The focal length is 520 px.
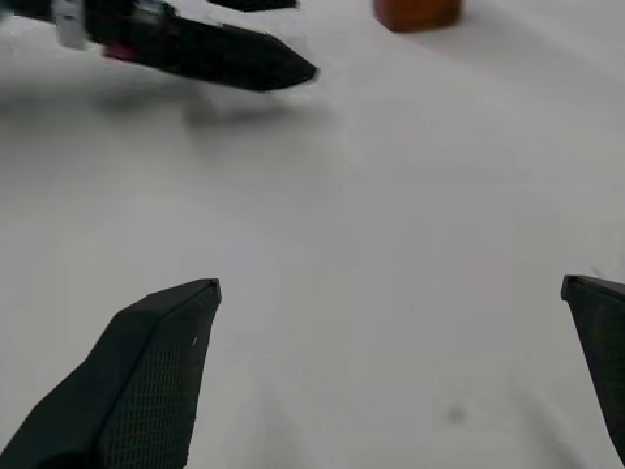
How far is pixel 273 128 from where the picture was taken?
0.858 feet

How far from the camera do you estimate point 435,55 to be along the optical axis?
1.005ft

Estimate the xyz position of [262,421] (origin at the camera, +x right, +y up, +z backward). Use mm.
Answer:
(-14, -55, -151)

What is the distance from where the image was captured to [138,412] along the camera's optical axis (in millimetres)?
67

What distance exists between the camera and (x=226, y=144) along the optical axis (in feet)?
0.83

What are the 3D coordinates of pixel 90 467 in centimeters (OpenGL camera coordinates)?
(-2.5, -2.6, -5.8)

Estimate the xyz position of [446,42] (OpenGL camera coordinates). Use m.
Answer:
(0.084, 0.119, -0.318)

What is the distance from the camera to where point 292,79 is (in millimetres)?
269

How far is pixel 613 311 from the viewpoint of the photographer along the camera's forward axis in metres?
0.08

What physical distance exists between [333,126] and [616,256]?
142 mm

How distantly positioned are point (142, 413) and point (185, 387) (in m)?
0.02

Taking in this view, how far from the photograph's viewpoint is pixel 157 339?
7.3 centimetres

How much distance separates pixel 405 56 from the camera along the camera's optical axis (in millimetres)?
306

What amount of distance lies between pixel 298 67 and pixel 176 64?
60 millimetres

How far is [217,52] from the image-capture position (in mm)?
251

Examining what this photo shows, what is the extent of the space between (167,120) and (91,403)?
22.8 cm
